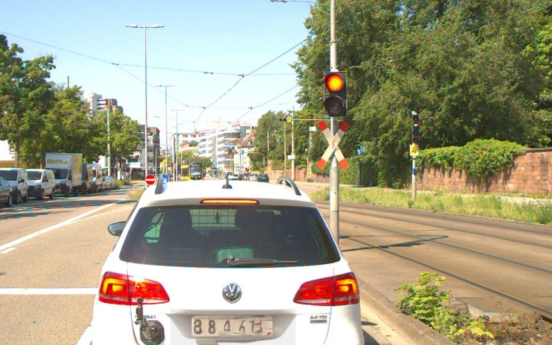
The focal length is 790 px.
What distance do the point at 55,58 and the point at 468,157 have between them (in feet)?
98.9

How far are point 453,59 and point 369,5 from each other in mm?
8462

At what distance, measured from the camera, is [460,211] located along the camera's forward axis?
25051 mm

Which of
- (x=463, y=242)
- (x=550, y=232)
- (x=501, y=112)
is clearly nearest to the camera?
(x=463, y=242)

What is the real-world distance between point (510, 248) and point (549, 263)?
2.34 m

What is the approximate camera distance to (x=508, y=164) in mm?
37648

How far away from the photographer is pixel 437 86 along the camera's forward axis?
5231 cm

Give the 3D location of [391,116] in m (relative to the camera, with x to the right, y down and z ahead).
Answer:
(7.54, -3.53, 52.57)

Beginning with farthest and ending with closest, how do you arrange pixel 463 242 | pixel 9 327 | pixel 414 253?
pixel 463 242 → pixel 414 253 → pixel 9 327

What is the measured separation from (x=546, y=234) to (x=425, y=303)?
9.92 metres

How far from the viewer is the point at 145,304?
4.41m

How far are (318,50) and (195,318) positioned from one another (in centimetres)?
5482

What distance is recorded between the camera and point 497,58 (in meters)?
53.1

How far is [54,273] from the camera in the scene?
38.2ft

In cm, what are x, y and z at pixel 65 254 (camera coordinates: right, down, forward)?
(-395, 147, 1454)

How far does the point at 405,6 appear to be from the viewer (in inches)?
2152

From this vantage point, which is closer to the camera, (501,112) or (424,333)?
(424,333)

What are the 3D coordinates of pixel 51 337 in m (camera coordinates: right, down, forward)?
(-2.06, 1.45, 7.11)

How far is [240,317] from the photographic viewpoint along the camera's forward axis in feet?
14.1

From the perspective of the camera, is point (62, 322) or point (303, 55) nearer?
point (62, 322)

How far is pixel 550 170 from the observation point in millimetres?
33712

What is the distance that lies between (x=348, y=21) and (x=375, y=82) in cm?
451
